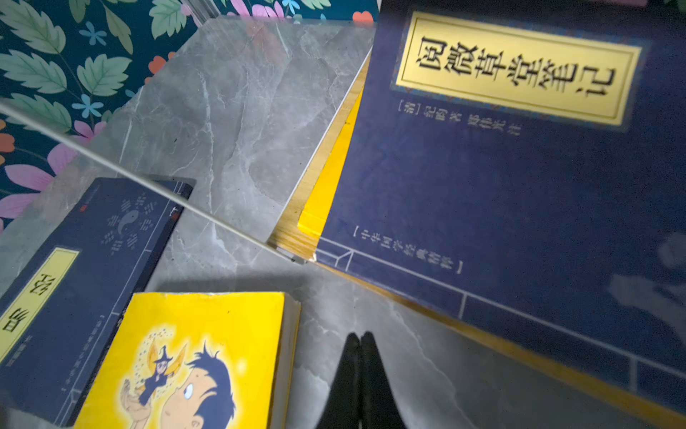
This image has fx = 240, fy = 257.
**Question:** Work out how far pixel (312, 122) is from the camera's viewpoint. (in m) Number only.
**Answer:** 0.243

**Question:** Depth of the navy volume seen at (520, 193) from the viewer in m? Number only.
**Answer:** 0.088

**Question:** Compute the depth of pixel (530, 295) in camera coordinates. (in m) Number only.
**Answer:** 0.080

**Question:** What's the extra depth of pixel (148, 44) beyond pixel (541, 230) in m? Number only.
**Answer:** 0.343

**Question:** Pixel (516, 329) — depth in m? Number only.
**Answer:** 0.079

